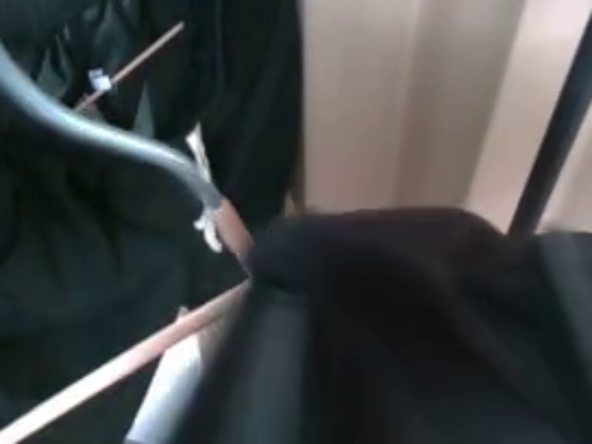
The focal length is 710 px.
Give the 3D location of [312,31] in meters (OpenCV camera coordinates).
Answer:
(0.021, -0.204, 0.774)

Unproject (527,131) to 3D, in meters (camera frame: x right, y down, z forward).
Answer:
(0.255, -0.099, 0.752)

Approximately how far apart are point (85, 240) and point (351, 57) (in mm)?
376

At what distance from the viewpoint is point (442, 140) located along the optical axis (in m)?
0.818

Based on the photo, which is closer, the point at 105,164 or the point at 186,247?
the point at 105,164

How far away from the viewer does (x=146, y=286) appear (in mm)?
636

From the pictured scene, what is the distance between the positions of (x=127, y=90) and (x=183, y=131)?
6.8 cm

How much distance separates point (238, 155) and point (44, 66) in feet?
0.720

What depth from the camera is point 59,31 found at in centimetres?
56.4

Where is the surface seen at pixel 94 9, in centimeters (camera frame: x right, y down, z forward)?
(-15.7, -16.7, 58.8)

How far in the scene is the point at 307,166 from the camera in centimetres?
89.5

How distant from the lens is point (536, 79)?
0.701 m

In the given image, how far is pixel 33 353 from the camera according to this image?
550mm

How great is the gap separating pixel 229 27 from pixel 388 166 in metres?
0.308

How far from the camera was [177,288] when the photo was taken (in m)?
0.706

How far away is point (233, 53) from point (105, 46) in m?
0.130

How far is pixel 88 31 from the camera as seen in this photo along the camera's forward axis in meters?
0.575

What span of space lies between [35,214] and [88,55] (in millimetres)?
133

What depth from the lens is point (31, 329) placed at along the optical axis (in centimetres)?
52.5
